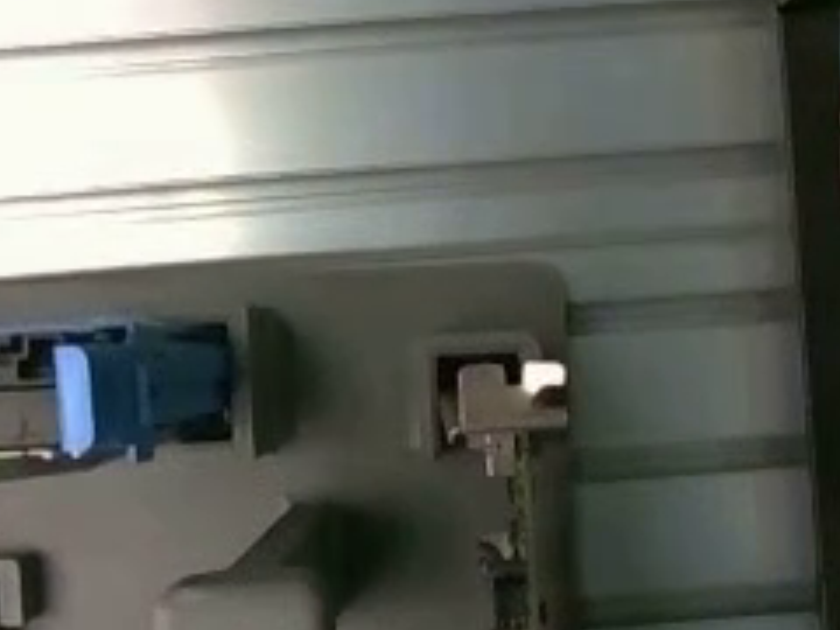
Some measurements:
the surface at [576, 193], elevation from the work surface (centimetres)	0.0
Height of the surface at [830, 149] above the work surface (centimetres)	1.7
